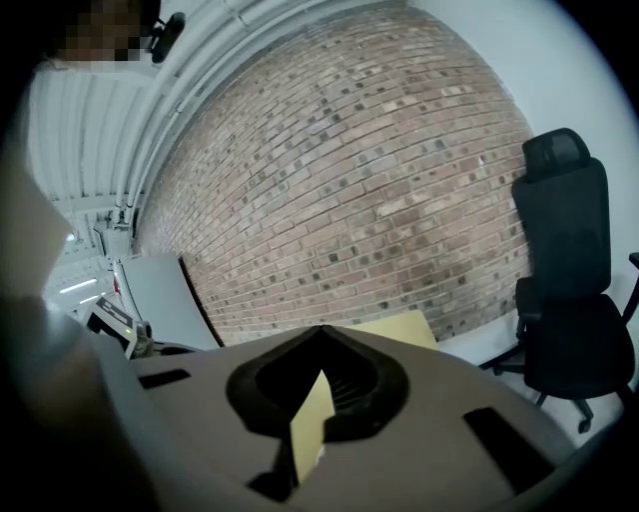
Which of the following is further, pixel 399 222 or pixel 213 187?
pixel 213 187

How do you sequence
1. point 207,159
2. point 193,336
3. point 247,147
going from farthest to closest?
point 193,336 → point 207,159 → point 247,147

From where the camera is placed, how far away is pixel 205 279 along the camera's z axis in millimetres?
1054

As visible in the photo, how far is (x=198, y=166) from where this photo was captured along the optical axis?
85.9 cm

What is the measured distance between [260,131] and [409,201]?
843mm

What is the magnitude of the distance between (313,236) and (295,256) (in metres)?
0.144

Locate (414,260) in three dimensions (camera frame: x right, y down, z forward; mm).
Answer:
(406, 42, 586)

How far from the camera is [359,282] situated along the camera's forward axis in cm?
68.0

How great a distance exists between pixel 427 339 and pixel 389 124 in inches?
31.14

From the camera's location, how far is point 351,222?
2.091ft

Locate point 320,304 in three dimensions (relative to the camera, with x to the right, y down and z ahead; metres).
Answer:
(0.002, 0.283, 0.766)

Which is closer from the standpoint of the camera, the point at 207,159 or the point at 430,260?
the point at 430,260

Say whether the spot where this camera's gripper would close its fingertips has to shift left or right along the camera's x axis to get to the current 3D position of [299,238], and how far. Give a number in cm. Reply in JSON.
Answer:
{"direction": "left", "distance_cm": 9.8}

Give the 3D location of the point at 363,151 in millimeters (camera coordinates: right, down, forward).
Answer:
(184, -420, 558)

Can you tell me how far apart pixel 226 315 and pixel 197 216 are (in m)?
0.817

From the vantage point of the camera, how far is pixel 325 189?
641 millimetres

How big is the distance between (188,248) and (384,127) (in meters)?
1.611

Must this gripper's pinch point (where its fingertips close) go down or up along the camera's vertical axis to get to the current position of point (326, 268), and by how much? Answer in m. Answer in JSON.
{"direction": "down", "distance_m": 0.032}

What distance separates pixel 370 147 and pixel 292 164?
0.368m

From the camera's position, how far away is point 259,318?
0.935m

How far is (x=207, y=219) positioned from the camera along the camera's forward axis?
2.988ft

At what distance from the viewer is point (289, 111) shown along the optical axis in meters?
0.602

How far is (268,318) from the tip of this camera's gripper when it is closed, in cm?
95.1

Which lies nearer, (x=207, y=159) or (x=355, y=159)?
(x=355, y=159)

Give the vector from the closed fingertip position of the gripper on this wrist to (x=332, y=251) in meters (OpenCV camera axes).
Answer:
(0.064, -0.050, 0.583)

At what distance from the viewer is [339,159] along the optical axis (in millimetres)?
594

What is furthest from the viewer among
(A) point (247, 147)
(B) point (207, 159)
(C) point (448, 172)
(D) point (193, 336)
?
(D) point (193, 336)
